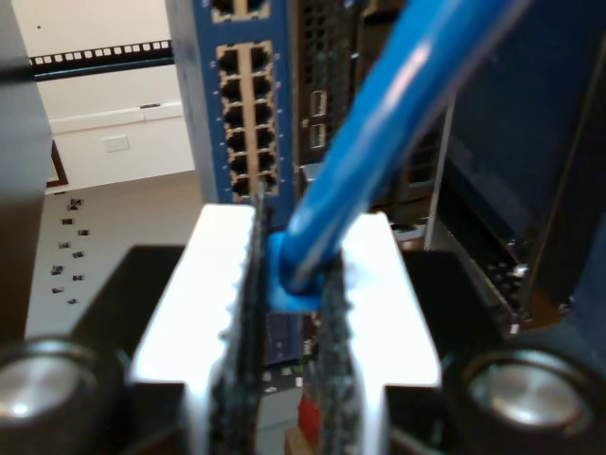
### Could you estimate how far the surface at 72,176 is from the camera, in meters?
~3.254 m.

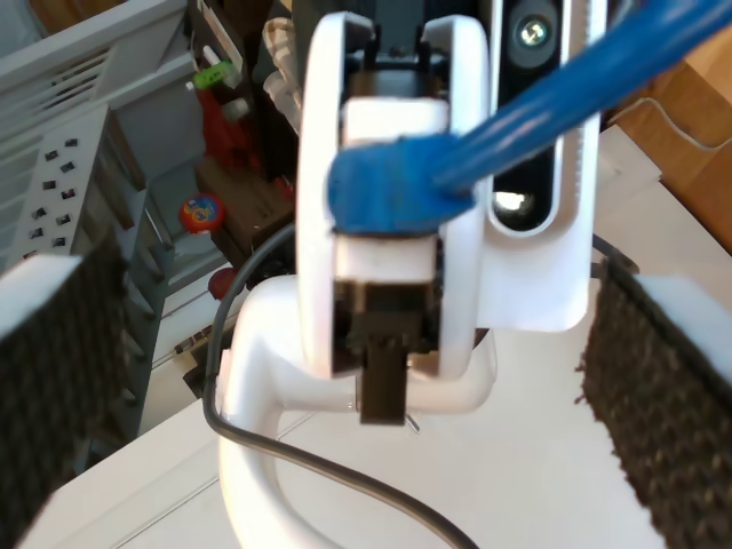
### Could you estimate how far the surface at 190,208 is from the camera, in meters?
~3.961 m.

